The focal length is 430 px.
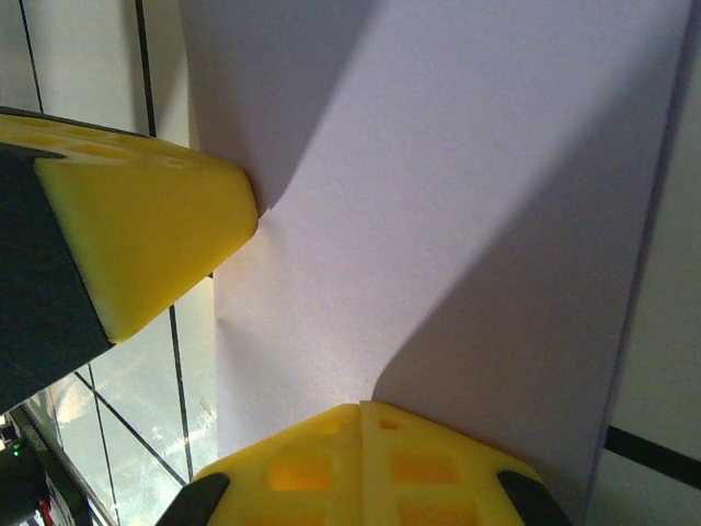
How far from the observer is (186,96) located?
11.1cm

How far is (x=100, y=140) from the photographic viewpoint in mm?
95

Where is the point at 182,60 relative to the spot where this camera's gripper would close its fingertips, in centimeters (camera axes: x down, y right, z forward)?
(-8.7, -4.5, 1.6)

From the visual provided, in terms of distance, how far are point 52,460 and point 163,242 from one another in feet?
1.226

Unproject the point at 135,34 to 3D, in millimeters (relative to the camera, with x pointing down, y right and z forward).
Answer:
(-66, -61, 121)

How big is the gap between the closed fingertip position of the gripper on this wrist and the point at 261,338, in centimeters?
3.6

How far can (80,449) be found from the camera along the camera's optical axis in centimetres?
28.7

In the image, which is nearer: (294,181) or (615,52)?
(615,52)

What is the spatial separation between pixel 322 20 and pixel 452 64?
0.028 metres

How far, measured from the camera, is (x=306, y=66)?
0.270 feet

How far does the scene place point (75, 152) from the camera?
0.077m

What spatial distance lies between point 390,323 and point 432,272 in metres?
0.015

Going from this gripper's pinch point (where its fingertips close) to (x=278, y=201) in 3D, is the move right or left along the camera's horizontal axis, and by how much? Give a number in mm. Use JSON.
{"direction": "left", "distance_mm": 18}

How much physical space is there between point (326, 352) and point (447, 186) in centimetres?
4.7

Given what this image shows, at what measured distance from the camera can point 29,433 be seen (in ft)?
1.229

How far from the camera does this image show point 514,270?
0.212ft

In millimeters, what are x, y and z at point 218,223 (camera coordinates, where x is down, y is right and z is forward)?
(-9, -28, 91)

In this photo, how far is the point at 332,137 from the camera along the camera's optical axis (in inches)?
3.24

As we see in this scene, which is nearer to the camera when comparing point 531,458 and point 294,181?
point 531,458

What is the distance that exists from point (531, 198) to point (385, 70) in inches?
1.27

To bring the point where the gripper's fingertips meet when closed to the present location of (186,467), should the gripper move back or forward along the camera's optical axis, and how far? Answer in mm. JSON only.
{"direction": "forward", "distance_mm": 76}

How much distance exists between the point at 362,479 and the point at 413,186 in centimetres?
4.6

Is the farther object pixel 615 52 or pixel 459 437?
pixel 459 437

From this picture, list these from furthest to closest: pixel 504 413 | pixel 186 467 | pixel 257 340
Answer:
pixel 186 467, pixel 257 340, pixel 504 413

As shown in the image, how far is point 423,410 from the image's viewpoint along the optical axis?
0.272 ft

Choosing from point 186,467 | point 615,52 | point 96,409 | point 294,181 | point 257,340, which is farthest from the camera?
point 96,409

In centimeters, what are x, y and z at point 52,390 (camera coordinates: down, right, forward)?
(8.8, -21.3, 30.5)
